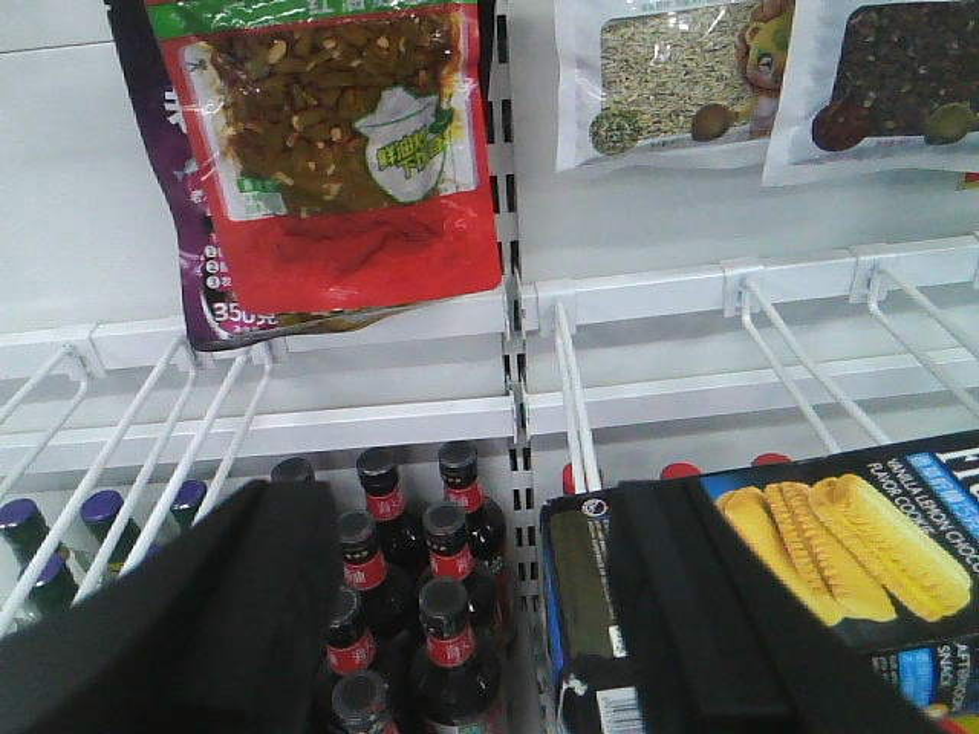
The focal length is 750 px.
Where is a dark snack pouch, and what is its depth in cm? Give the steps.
Pixel: (331, 113)
Edges: (196, 159), (484, 134)
Size in pixels = sqrt((484 - 196)^2 + (159 - 134)^2) = 289 px
Physical size ≈ 14.2 cm
Depth = focal length * physical size / size in pixels = 750 * 14.2 / 289 = 36.9 cm
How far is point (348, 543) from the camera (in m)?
0.54
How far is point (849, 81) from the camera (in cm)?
36.9
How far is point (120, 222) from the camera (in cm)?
48.7
